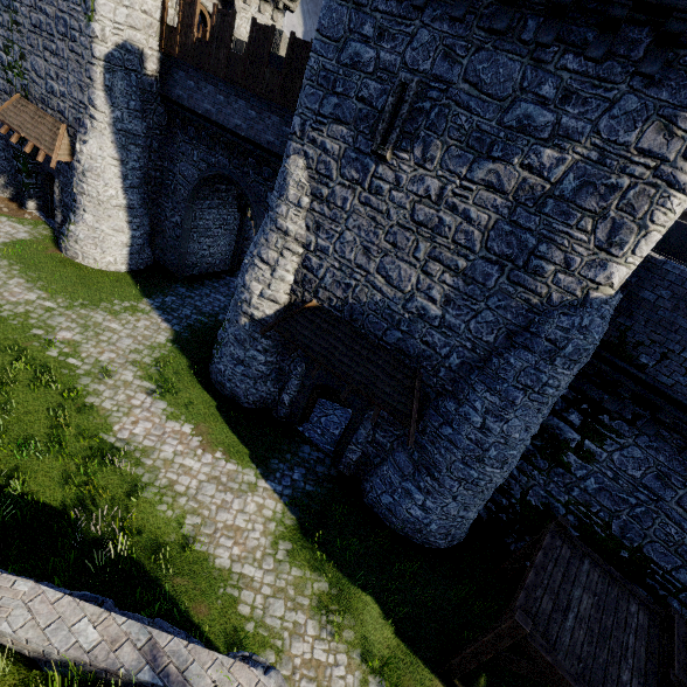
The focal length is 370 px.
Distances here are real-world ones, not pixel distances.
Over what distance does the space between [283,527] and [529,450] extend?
8.26 meters

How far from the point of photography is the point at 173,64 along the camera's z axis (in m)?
16.6

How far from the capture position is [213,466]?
39.8 ft

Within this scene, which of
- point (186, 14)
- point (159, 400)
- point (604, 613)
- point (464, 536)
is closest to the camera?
point (604, 613)

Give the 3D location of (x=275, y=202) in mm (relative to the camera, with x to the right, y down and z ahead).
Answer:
(-2240, -4546, 12216)

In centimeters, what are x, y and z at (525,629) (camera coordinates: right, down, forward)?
(367, 580, 753)

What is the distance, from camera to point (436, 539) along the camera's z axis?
11.9m

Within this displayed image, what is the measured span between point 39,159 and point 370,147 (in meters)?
16.7

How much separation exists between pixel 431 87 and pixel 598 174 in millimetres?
4304

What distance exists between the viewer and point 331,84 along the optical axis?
10433mm

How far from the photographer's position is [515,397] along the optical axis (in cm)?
977

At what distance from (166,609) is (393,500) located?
6917 mm

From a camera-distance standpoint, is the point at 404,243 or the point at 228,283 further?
the point at 228,283

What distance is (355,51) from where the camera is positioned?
988cm

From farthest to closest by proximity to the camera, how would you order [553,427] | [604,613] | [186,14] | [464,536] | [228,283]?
1. [228,283]
2. [186,14]
3. [464,536]
4. [553,427]
5. [604,613]

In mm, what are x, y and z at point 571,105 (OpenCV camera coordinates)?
(4702, -4890, 8002)

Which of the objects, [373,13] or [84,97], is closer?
[373,13]

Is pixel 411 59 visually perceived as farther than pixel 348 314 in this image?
No

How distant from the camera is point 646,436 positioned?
1024 cm

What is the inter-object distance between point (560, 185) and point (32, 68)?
2324 centimetres

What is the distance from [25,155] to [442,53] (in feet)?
73.8

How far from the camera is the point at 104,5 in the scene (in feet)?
46.9

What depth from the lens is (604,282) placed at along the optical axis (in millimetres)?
8535
